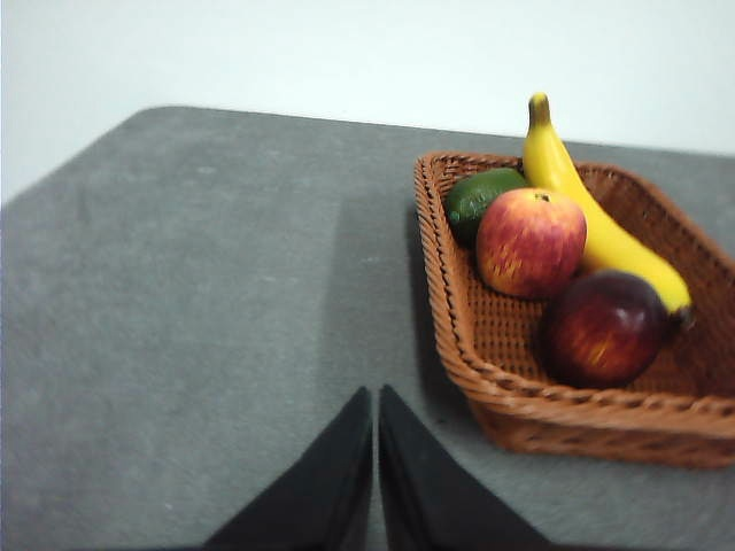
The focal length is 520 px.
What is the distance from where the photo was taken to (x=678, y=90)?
0.69 m

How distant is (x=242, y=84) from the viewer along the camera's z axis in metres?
0.67

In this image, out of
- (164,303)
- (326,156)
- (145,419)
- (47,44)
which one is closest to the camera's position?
(145,419)

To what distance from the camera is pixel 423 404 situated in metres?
0.28

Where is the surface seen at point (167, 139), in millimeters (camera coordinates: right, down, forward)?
(-231, -152, 580)

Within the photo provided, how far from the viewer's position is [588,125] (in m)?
0.71

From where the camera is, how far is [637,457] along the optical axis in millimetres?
248

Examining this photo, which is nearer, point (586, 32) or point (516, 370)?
point (516, 370)

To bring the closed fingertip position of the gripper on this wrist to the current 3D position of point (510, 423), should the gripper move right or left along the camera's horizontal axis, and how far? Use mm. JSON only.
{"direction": "right", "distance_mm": 58}

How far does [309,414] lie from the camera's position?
26.6cm

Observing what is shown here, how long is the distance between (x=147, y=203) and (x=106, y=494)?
280 mm

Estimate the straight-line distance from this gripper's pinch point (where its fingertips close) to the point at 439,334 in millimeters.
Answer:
121

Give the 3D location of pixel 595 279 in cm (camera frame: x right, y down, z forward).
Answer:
(11.5, 0.2, 27.5)

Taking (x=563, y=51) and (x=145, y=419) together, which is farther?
(x=563, y=51)

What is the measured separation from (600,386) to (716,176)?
0.54 meters

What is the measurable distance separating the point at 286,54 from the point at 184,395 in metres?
0.51

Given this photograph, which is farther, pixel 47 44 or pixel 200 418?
pixel 47 44

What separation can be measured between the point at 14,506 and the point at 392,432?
19.7 centimetres

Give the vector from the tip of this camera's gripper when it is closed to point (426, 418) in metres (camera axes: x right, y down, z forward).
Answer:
(0.025, 0.044, 0.148)

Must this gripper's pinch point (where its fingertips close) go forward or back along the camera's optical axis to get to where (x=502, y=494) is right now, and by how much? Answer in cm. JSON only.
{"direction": "forward", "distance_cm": 11.6}

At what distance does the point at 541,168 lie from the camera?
15.80 inches

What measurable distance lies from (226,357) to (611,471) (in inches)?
8.23

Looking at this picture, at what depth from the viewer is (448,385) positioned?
0.961 ft

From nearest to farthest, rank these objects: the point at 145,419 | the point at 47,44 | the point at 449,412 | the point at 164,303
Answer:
the point at 145,419, the point at 449,412, the point at 164,303, the point at 47,44

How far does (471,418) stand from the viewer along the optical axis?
0.898ft

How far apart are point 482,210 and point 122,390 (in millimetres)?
257

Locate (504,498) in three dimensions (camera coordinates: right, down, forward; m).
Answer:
(0.058, 0.101, 0.238)
